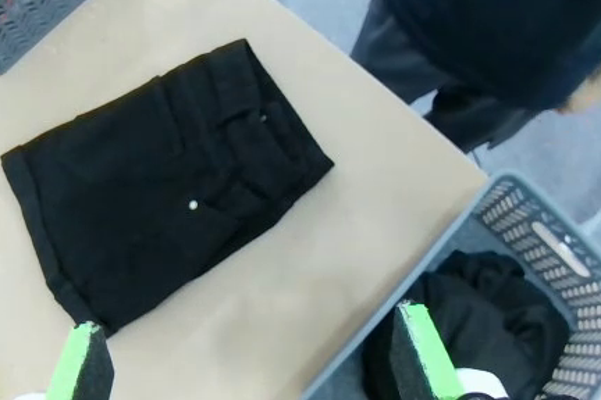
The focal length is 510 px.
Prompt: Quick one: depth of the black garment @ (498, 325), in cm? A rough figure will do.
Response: Roughly 40 cm.

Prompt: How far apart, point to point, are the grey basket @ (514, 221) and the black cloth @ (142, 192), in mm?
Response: It comes to 393 mm.

